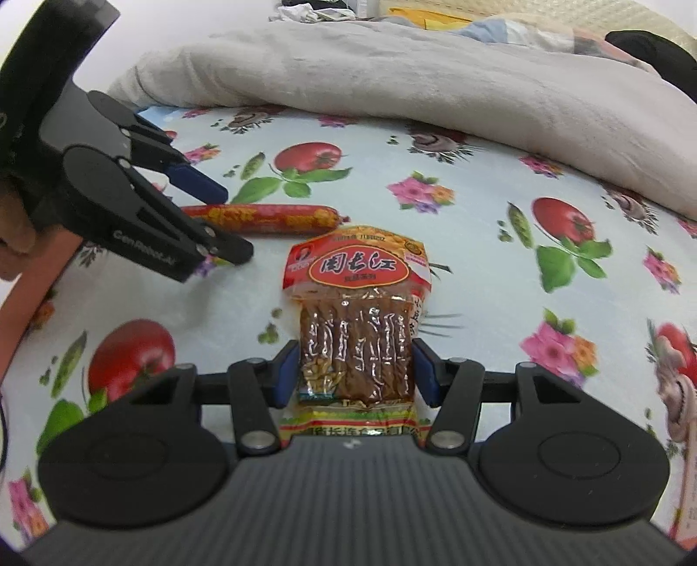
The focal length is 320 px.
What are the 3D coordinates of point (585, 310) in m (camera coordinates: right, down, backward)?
(0.165, 0.031, -0.188)

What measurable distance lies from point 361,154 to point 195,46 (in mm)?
381

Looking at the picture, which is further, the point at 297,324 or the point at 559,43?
the point at 559,43

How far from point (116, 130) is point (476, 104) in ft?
1.130

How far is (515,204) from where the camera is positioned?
26.8 cm

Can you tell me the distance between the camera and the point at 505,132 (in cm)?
32.6

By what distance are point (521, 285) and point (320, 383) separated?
6.18 inches

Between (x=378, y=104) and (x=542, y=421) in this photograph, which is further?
(x=378, y=104)

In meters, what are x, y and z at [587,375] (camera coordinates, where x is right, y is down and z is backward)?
(0.146, 0.067, -0.155)

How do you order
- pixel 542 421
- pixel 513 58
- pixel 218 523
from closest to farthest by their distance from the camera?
pixel 218 523 < pixel 542 421 < pixel 513 58

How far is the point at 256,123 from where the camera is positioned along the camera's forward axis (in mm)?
396

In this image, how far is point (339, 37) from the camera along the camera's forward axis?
0.414 meters

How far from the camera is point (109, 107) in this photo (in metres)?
0.148

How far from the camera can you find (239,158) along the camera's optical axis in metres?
0.325

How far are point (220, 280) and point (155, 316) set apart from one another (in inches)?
2.10

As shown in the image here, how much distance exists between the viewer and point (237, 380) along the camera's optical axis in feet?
0.266

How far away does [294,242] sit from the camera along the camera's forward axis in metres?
0.234

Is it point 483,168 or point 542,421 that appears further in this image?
point 483,168

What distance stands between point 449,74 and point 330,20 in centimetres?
140.7

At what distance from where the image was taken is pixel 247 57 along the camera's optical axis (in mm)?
385

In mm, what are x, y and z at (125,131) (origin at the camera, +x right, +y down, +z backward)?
(-143, -85, -151)

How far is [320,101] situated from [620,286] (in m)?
0.390

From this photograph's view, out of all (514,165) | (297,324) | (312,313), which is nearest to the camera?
(312,313)
